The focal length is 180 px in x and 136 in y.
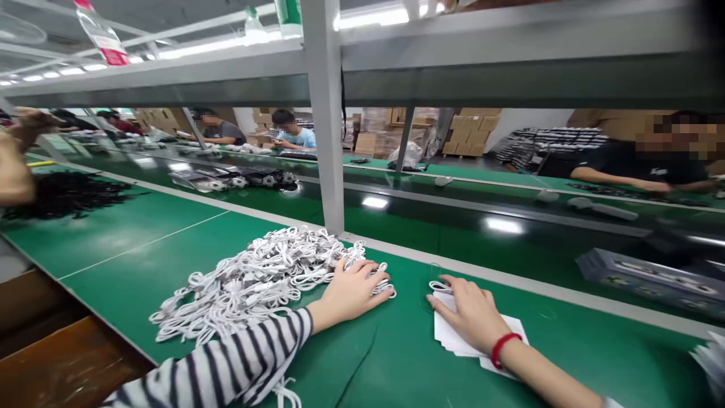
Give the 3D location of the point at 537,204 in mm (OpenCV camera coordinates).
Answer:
(772, 4, 783)

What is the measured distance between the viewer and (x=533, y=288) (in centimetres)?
34.5

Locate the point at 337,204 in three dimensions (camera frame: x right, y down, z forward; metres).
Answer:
(-0.058, 0.002, 0.421)

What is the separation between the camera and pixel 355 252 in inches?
15.67

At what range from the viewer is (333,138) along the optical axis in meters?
0.321

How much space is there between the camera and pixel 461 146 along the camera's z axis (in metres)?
4.685

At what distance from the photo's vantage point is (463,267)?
39.3cm

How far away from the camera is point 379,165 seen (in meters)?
1.336

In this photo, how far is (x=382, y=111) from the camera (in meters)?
3.829

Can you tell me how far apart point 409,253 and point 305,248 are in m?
0.246

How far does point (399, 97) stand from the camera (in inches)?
34.67

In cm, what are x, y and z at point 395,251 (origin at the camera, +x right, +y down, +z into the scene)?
(8.3, 15.5, 44.0)

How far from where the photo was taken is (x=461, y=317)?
27.3 centimetres

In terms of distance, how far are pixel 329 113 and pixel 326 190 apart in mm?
190
